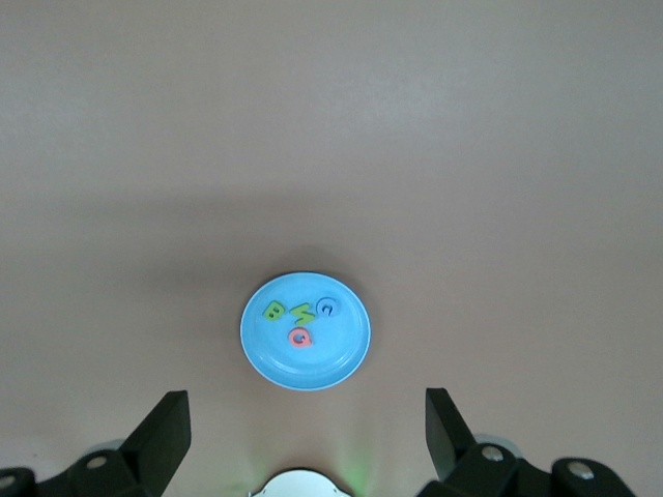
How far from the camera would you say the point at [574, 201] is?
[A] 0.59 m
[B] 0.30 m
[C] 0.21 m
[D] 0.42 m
[A]
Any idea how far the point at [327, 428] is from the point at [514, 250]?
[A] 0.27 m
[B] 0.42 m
[B]
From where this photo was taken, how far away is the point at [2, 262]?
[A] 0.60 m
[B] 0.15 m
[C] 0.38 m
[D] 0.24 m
[A]
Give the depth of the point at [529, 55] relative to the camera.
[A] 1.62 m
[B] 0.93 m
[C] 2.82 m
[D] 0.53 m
[D]
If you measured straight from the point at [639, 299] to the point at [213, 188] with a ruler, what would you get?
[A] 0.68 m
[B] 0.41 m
[A]
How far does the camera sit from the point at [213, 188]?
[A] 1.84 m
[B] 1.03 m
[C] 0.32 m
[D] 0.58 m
[D]
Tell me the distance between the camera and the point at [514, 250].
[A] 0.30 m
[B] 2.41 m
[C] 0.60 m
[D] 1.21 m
[C]
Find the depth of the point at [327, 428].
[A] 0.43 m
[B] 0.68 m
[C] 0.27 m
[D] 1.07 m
[B]
